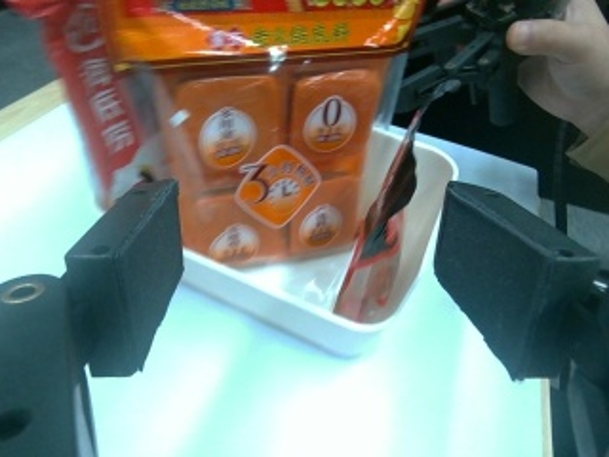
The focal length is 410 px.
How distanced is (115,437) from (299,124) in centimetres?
21.3

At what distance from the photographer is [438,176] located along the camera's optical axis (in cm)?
30.2

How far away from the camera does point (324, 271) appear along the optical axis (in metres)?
0.32

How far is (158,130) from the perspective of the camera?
23.4cm

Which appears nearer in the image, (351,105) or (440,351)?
(351,105)

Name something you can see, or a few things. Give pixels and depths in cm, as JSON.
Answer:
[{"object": "bag", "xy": [261, 143], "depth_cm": 25.4}, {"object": "packet", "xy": [379, 238], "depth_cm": 23.5}, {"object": "bin", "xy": [299, 324], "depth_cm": 26.4}]

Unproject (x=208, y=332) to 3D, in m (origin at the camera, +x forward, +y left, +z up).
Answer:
(0.279, 0.066, -0.071)

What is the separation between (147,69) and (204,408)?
0.639ft

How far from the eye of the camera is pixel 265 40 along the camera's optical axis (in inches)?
8.83

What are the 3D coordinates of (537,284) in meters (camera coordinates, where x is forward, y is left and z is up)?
(0.078, -0.043, -0.010)

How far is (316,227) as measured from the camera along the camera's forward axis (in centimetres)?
30.9

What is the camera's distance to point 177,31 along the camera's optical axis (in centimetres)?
20.5

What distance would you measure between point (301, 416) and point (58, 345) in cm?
21.6

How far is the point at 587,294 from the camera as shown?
77 millimetres

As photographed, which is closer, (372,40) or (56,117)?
(372,40)

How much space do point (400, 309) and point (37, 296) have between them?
201 millimetres

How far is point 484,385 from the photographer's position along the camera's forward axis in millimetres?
280

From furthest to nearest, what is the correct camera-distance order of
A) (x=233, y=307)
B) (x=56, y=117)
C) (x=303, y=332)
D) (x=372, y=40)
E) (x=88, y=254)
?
(x=56, y=117) > (x=233, y=307) > (x=303, y=332) > (x=372, y=40) > (x=88, y=254)
